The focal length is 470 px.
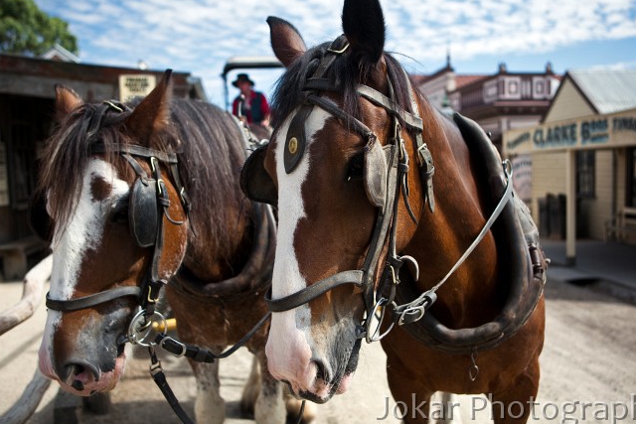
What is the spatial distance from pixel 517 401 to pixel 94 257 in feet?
5.80

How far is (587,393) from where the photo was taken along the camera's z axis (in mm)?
3960

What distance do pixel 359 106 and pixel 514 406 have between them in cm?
147

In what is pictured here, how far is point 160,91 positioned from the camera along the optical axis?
2.00 meters

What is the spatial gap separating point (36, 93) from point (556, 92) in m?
13.3

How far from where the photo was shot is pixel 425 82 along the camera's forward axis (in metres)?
25.8

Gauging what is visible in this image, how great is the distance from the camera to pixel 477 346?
176cm

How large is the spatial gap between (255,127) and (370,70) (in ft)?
7.94

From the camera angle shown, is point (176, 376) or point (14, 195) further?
point (14, 195)

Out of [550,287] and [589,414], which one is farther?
[550,287]

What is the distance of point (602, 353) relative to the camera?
4.93 meters

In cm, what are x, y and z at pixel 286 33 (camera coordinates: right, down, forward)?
(-12, -71, 189)

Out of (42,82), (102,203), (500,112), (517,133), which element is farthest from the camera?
(500,112)

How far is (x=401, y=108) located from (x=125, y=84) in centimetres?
543

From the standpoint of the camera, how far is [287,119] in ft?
4.52

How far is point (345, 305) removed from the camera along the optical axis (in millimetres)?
1262

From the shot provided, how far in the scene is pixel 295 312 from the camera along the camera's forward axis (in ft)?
3.88

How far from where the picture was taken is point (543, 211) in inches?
522

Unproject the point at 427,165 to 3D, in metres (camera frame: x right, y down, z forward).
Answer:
(0.33, -0.14, 1.41)

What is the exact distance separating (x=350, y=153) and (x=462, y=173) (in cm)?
70

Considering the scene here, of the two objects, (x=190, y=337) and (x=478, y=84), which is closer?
(x=190, y=337)

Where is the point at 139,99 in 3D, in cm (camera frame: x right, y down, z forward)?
(-87, -55, 234)

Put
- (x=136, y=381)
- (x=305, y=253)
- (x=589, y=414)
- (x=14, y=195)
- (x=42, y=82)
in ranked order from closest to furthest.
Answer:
1. (x=305, y=253)
2. (x=589, y=414)
3. (x=136, y=381)
4. (x=42, y=82)
5. (x=14, y=195)
